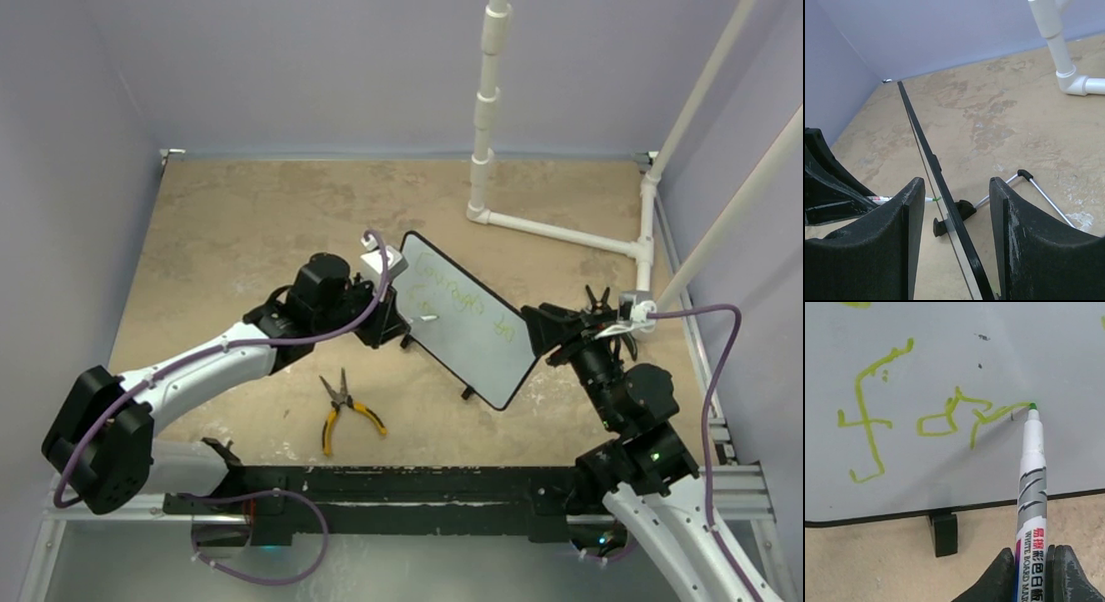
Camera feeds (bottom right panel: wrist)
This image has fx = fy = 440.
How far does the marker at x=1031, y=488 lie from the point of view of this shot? 14.9 centimetres
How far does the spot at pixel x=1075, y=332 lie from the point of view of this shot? 15.6 centimetres
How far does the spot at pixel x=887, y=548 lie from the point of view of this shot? 27.0 centimetres
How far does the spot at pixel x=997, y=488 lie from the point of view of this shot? 24.6 centimetres
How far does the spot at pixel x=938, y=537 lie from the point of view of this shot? 25.2 centimetres
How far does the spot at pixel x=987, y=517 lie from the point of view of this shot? 28.0 centimetres
